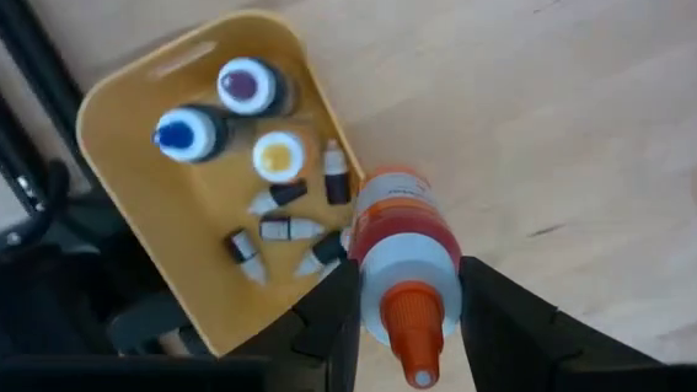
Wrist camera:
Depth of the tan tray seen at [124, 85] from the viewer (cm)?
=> I'd estimate 23.2 centimeters.
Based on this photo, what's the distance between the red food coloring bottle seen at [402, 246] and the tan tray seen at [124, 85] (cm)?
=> The distance is about 20.7 centimeters.
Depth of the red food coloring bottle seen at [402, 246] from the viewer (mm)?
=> 103 millimeters from the camera.
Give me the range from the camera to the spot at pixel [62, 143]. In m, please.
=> 0.308 meters from the camera.
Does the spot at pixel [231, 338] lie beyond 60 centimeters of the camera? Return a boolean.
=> false
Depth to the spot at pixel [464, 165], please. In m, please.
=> The depth is 0.313 meters.
